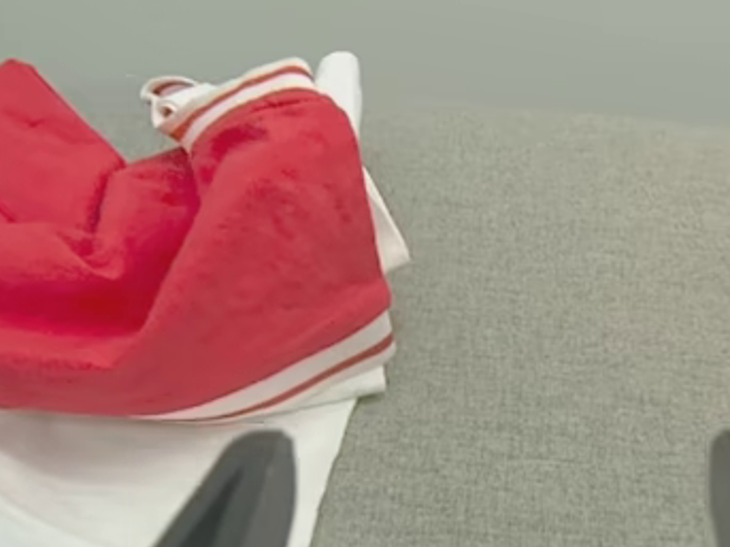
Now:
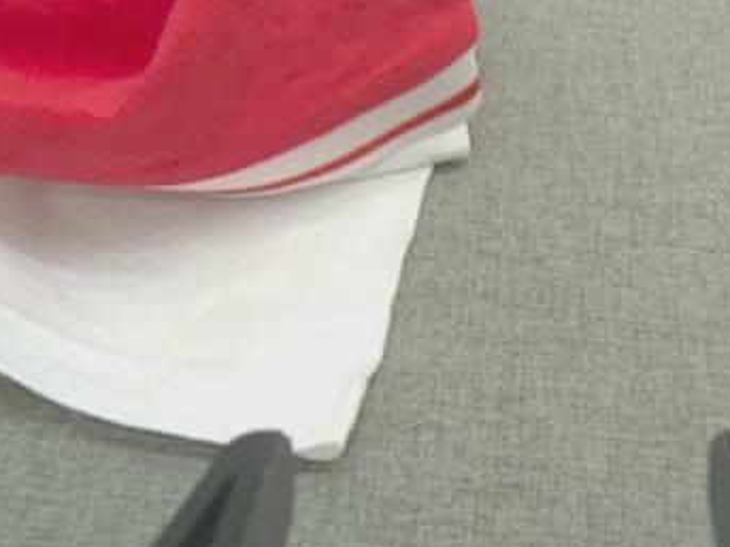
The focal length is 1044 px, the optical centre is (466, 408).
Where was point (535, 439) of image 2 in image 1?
out of view
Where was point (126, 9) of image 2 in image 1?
[124, 286]
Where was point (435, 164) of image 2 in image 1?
[358, 398]
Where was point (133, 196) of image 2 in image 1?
[119, 423]
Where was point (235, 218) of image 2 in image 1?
[198, 439]
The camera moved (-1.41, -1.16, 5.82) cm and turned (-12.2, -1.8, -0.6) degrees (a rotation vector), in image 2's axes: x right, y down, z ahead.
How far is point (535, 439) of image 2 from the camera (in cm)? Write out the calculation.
In image 1: out of view, so can't triangulate
Depth by eye ≈ 18.8 cm
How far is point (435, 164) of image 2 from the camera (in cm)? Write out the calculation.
In image 1: (358, 398)
Lens distortion: small
Without the rotation = (358, 398) rotated by (12.2, 1.8, 0.6) degrees = (390, 171)
Disparity in x = 390 − 435 = -45 px
Pixels from centre = 390 − 466 = -76 px
Depth = (focal length × move right − pixels from centre × move ahead) / disparity = (1044 × (-1.41) − (-76) × 5.82) / (-45) = (-1472.04 − (-442.32)) / (-45) = -1029.72 / (-45) = 22.9 cm
